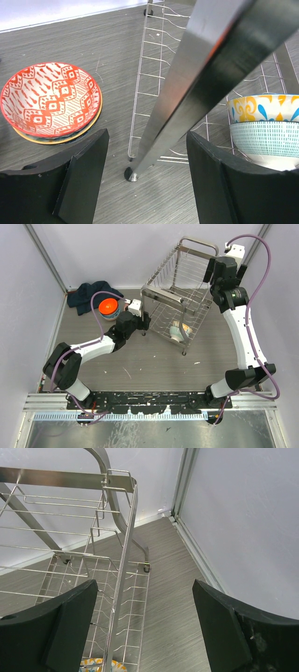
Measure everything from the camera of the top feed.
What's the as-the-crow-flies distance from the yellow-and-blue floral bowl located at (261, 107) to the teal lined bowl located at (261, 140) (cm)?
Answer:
The teal lined bowl located at (261, 140) lies at a distance from the yellow-and-blue floral bowl located at (261, 107) of about 4 cm.
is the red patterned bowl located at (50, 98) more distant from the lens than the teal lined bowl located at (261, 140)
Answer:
yes
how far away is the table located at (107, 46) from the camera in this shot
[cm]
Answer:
Seen from the camera, the table located at (107, 46) lies at a depth of 39 cm.
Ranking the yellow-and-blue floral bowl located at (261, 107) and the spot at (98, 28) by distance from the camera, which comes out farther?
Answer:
Of the yellow-and-blue floral bowl located at (261, 107) and the spot at (98, 28), the more remote from the camera is the spot at (98, 28).
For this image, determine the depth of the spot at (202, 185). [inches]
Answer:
Along the camera's viewing axis, the spot at (202, 185) is 4 in out.
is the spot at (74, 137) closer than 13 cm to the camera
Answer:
no
